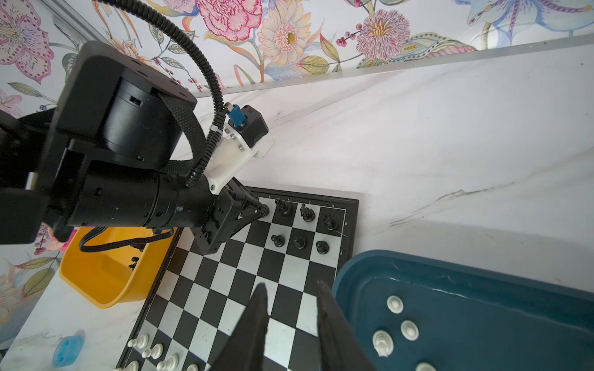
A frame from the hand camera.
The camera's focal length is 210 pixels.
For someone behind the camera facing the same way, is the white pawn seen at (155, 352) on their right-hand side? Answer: no
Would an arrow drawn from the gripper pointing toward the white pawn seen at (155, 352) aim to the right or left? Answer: left
